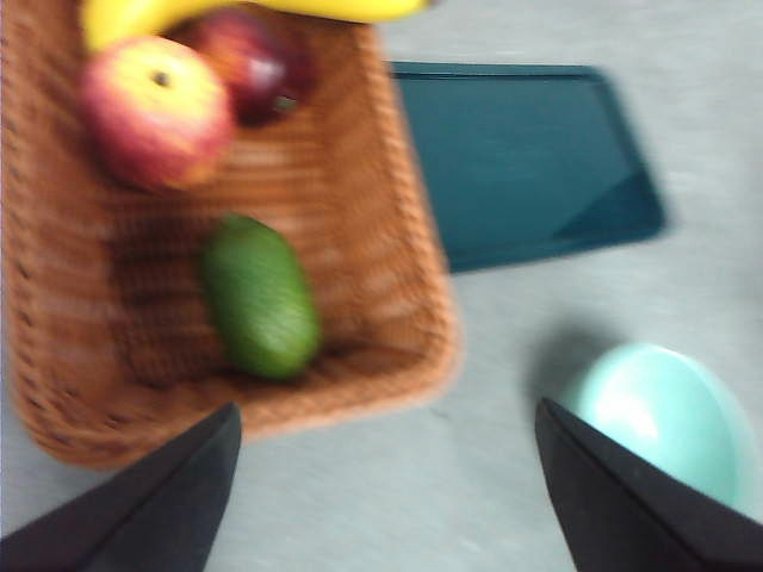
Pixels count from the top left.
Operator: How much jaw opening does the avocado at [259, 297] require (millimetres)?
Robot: The avocado at [259, 297]: about 49 mm.
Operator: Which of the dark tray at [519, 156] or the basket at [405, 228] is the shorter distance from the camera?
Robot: Going with the basket.
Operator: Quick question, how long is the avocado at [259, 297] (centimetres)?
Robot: Best guess, 8.8 cm.
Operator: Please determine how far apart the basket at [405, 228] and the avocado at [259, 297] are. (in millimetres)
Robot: Straight line: 91 mm.
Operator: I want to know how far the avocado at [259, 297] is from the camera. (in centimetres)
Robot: The camera is 25.5 cm from the avocado at [259, 297].
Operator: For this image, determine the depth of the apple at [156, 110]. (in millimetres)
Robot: The camera is 248 mm from the apple at [156, 110].
